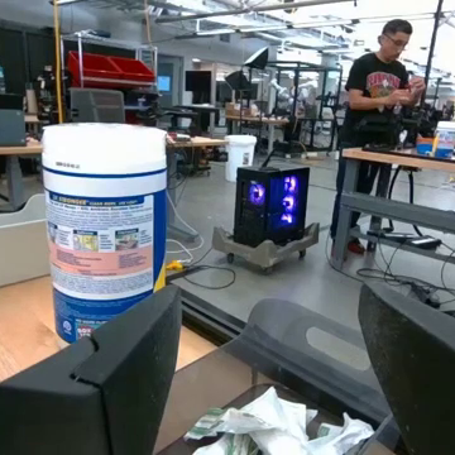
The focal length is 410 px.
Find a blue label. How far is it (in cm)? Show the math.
Position in the image: (104, 228)
Endpoints: (53, 266), (163, 265)
Size in pixels = √((163 - 53)² + (266 - 265)²) = 110 px
True size ≈ 9.8 cm
Depth = focal length · true size / size in pixels = 410 · 9.8 / 110 = 36.5 cm
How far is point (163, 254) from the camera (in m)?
0.405
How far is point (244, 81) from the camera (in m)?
4.711
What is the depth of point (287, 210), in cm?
255.2
